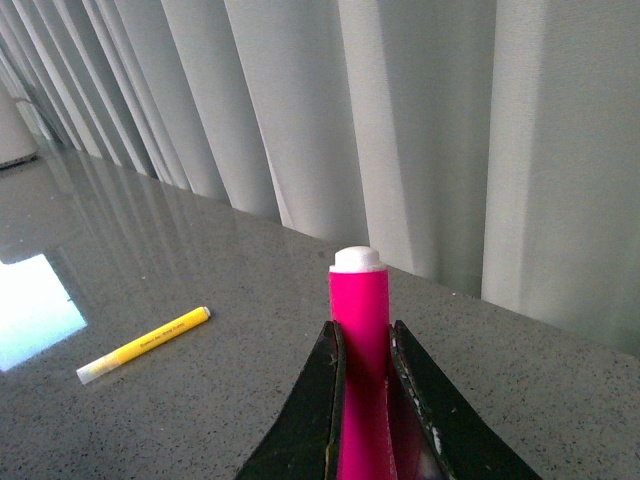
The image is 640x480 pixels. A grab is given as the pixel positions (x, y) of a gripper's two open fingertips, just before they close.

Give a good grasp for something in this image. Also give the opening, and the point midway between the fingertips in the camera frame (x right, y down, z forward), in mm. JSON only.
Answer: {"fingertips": [[142, 333], [163, 358]], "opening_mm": 56, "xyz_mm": [-171, 102, 403]}

